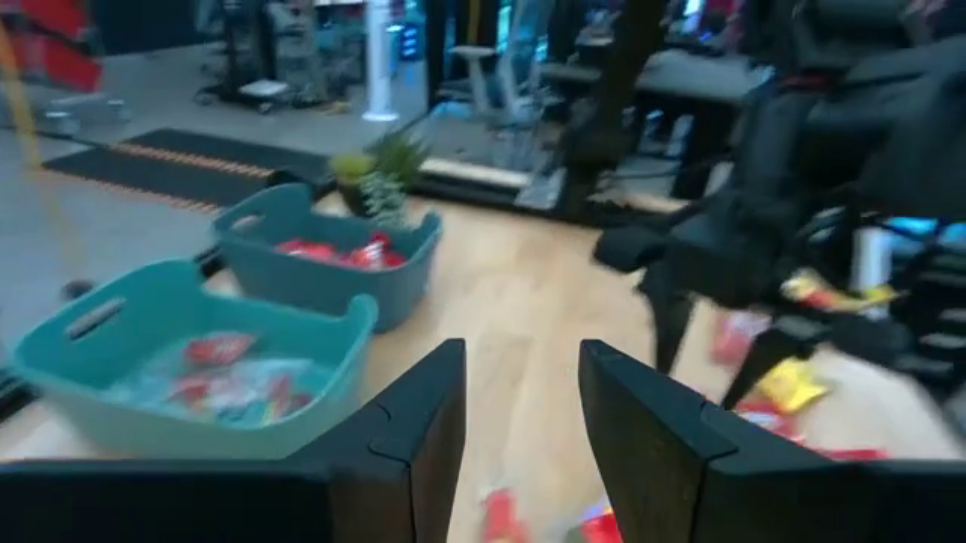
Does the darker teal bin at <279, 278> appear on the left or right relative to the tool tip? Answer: left
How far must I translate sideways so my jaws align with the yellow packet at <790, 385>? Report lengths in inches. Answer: 10.2 in to the right
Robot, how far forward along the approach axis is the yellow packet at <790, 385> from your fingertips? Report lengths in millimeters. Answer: 279 mm
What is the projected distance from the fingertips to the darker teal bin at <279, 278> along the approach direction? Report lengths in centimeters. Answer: 31.9 cm
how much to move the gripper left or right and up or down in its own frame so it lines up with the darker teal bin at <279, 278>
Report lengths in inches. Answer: 7.9 in to the left, 3.9 in down
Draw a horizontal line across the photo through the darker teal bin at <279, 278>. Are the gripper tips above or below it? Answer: below
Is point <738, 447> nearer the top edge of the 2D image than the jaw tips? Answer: no
